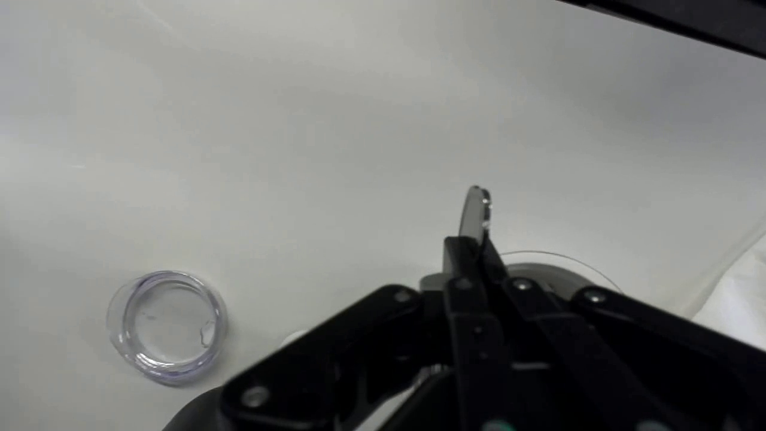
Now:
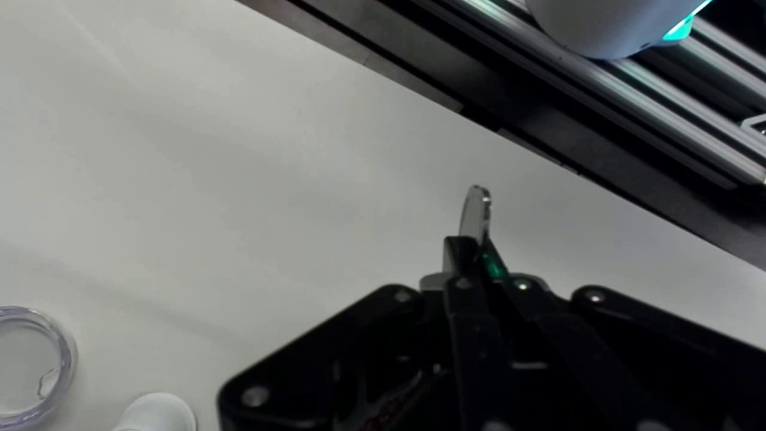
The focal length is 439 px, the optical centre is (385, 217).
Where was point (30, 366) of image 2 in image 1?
[189, 320]
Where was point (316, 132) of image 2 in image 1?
[402, 54]
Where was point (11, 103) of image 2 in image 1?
[111, 84]
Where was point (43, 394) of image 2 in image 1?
[206, 343]
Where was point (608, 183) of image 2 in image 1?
[738, 49]
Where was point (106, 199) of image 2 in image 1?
[217, 161]
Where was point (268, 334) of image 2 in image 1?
[391, 267]
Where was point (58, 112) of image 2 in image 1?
[154, 84]
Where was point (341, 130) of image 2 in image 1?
[428, 46]
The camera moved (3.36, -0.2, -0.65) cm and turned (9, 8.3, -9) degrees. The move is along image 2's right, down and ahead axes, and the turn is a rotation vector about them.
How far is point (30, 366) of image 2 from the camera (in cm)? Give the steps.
In image 1: (189, 320)
Lens distortion: small
With the camera's turn undone = (189, 320) rotated by (-9, -8.3, 9) degrees = (73, 366)
Disparity in x = 73 − 30 = 43 px
Pixels from centre = 73 − 385 = -312 px
Depth = (focal length × move right − pixels from centre × move ahead) ÷ disparity = (439 × 3.36 − (-312) × (-0.65)) ÷ 43 = (1475.04 − 202.8) ÷ 43 = 1272.24 ÷ 43 = 29.6 cm
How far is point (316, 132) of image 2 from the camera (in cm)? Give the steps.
In image 1: (402, 54)
Lens distortion: small
With the camera's turn undone = (402, 54) rotated by (-9, -8.3, 9) degrees = (358, 128)
Disparity in x = 358 − 316 = 42 px
Pixels from centre = 358 − 385 = -27 px
Depth = (focal length × move right − pixels from centre × move ahead) ÷ disparity = (439 × 3.36 − (-27) × (-0.65)) ÷ 42 = (1475.04 − 17.55) ÷ 42 = 1457.49 ÷ 42 = 34.7 cm
